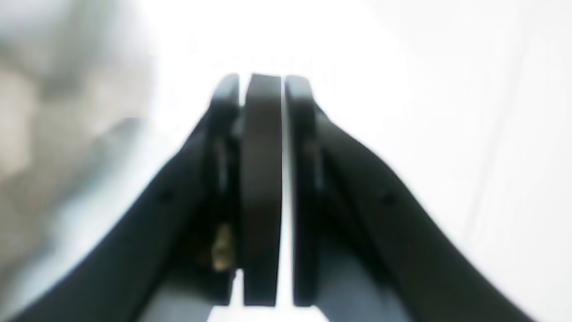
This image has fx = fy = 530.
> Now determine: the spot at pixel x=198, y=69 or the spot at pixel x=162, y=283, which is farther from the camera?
The spot at pixel x=198, y=69
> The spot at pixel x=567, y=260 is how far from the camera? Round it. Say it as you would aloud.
Forty centimetres
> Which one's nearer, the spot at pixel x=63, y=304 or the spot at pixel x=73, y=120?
The spot at pixel x=63, y=304
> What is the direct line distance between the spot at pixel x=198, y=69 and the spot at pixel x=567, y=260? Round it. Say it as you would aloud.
Thirty-two centimetres
